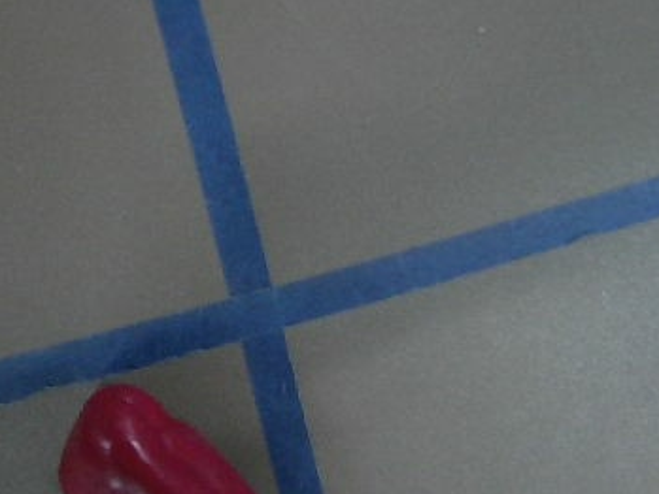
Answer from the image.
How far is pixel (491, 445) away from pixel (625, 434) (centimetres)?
3.6cm
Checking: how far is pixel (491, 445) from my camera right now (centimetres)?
21.2cm
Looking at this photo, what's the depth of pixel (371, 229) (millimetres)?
202mm
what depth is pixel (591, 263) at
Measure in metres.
0.213m
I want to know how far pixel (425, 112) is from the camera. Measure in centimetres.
20.2cm
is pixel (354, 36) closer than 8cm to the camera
no
